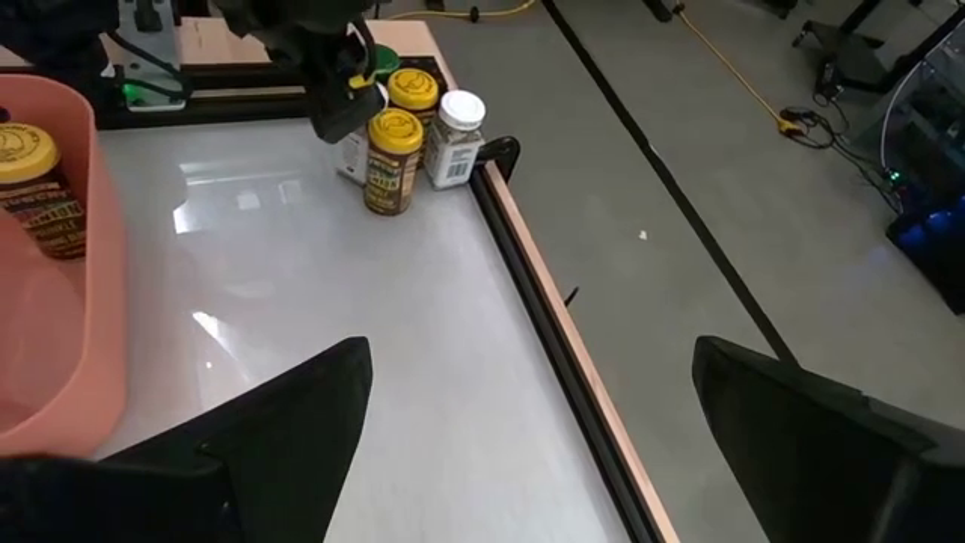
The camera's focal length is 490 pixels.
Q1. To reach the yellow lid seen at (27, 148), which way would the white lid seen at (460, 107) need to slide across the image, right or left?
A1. left

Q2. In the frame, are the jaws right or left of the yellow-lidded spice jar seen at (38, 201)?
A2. right

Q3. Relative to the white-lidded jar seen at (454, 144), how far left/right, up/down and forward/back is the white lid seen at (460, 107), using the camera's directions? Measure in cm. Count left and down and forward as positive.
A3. (-0.7, -3.1, -1.8)

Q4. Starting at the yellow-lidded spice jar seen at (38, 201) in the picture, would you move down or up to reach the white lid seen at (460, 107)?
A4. up

